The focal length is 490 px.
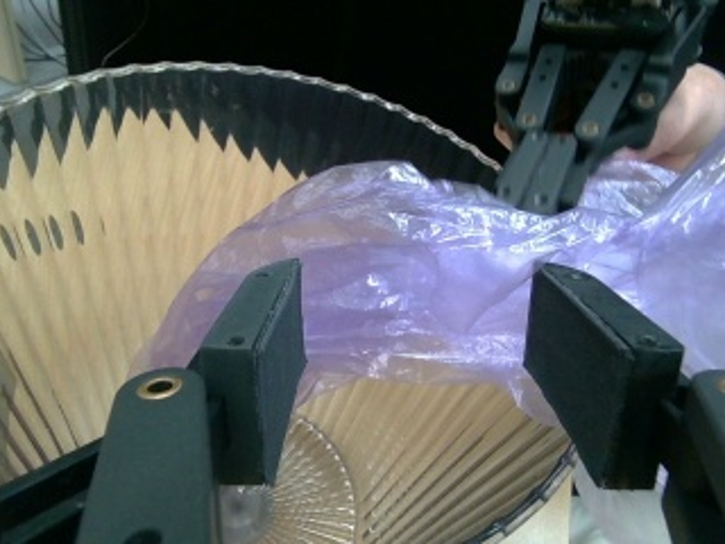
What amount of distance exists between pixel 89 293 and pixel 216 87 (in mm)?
105

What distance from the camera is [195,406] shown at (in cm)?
6.1

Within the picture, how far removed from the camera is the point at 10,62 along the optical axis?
1.673 m

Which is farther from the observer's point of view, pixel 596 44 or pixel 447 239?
pixel 596 44

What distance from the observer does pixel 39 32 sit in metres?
1.739

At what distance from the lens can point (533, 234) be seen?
0.427ft

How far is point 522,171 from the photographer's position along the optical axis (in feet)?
0.548

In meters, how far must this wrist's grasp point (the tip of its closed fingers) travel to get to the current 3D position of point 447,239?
0.023

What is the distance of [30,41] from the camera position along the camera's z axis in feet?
5.705

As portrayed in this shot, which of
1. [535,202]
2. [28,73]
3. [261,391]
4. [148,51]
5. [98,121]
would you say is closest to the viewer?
[261,391]

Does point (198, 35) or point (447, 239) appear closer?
point (447, 239)

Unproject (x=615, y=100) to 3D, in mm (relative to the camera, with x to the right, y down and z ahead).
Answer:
(92, -62, 175)

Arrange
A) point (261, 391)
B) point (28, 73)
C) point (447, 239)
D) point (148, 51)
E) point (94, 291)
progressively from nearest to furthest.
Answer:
point (261, 391)
point (447, 239)
point (94, 291)
point (148, 51)
point (28, 73)

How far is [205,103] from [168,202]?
0.158 feet

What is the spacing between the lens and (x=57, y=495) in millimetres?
61

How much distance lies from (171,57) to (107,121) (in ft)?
4.844

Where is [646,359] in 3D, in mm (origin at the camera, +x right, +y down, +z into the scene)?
(38, 12, 64)

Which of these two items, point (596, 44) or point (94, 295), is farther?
point (94, 295)

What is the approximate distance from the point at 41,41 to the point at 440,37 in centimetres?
151.9

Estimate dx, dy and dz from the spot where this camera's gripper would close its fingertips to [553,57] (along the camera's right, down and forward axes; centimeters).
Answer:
(6.5, -9.4, 8.3)

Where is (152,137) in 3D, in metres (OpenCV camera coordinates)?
(-0.090, -0.058, 0.212)

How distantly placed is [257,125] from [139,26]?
150.8cm

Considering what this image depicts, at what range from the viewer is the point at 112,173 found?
8.08 inches

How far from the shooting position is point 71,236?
19.8cm

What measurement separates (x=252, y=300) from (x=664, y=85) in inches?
6.75

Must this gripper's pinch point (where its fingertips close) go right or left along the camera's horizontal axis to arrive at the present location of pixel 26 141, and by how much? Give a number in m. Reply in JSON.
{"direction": "left", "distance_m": 0.126}

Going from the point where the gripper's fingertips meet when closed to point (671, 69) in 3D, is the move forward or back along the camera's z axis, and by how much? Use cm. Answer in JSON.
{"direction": "forward", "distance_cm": 6.2}
